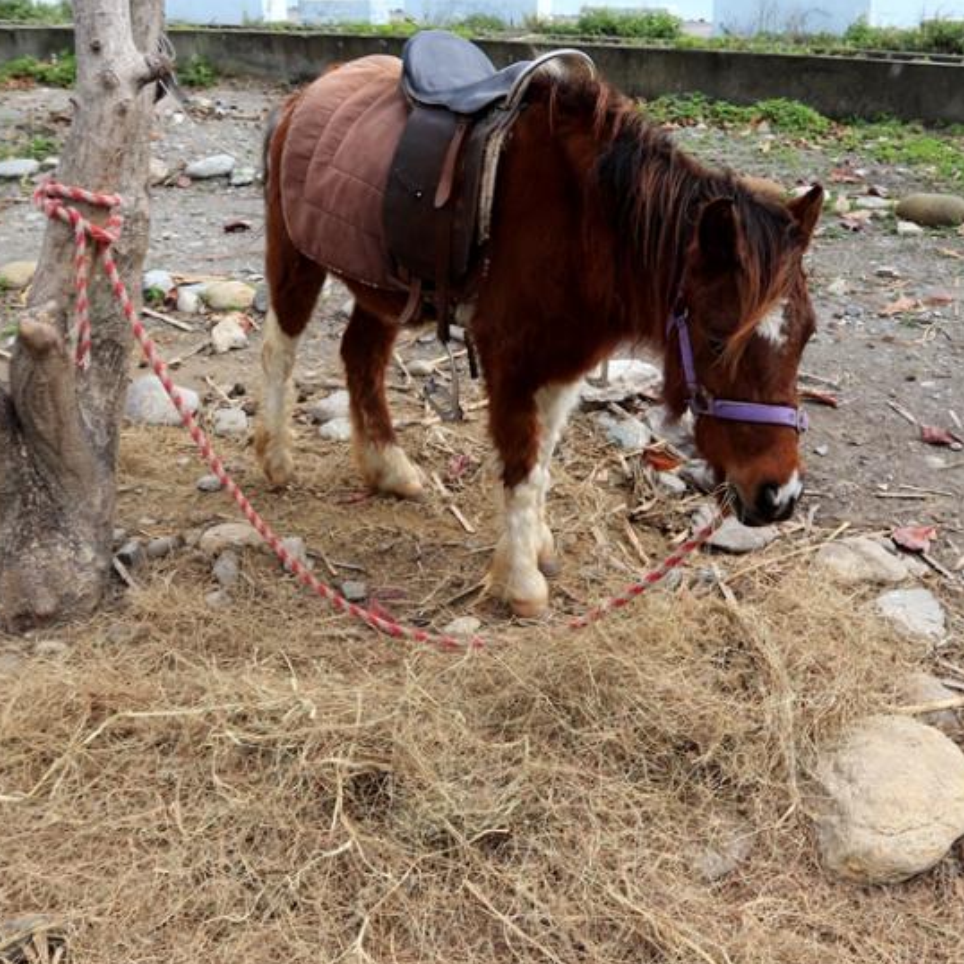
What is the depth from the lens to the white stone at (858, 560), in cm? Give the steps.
Edge pixels: (814, 563), (912, 563)
Actual span across the view ≈ 38.3 cm
Span in the image = 912 − 814 = 98 px
Focal length ≈ 1000 px
Depth = focal length × actual span ÷ span in the image = 1000 × 38.3 ÷ 98 = 390.8 cm
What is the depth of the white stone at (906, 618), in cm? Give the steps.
Edge pixels: (882, 591), (942, 640)
Actual span across the view ≈ 28.1 cm
Span in the image = √((942 − 882)² + (640 − 591)²) = 77 px
Depth = focal length × actual span ÷ span in the image = 1000 × 28.1 ÷ 77 = 364.9 cm
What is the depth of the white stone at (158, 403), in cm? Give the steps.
Edge pixels: (125, 401), (201, 401)
Actual span across the view ≈ 37.2 cm
Span in the image = 201 − 125 = 76 px
Depth = focal length × actual span ÷ span in the image = 1000 × 37.2 ÷ 76 = 489.5 cm
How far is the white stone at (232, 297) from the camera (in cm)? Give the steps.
Edge pixels: (201, 294), (256, 294)
Actual span across the view ≈ 34.5 cm
Span in the image = 256 − 201 = 55 px
Depth = focal length × actual span ÷ span in the image = 1000 × 34.5 ÷ 55 = 627.3 cm
